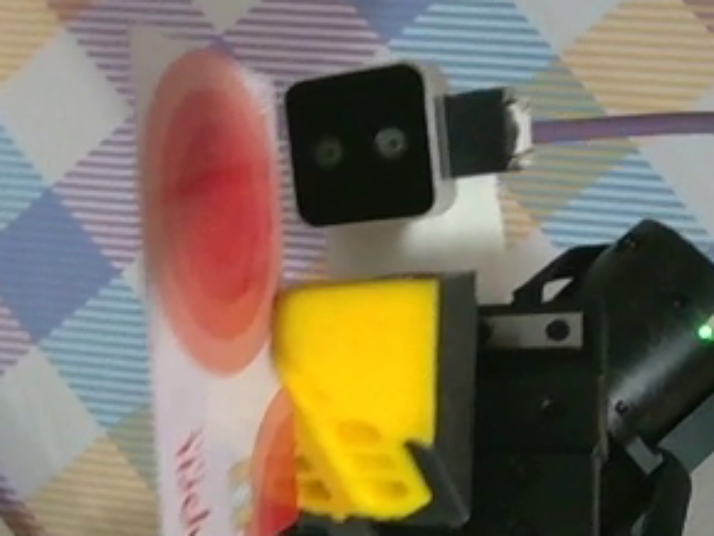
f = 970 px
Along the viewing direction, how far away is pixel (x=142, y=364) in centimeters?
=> 74.7
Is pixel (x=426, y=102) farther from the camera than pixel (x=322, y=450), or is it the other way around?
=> pixel (x=426, y=102)
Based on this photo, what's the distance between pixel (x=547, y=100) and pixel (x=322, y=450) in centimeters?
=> 58.5
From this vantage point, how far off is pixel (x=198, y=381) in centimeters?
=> 15.6
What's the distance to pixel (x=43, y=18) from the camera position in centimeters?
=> 76.7
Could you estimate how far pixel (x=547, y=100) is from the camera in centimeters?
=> 74.2
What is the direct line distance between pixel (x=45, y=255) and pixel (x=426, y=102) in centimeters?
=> 56.1
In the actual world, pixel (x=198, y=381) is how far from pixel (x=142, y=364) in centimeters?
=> 61.0
